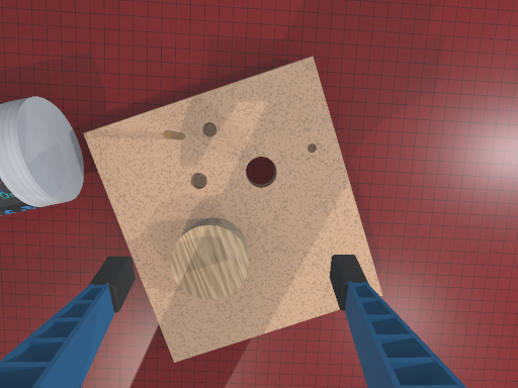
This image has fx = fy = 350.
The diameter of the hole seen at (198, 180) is 0.4 inches.
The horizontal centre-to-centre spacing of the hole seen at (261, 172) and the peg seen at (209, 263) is 2.4 inches.
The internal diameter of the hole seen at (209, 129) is 0.3 inches.
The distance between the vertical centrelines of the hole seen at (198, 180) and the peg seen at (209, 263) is 1.9 inches.
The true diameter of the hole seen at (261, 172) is 0.8 inches.
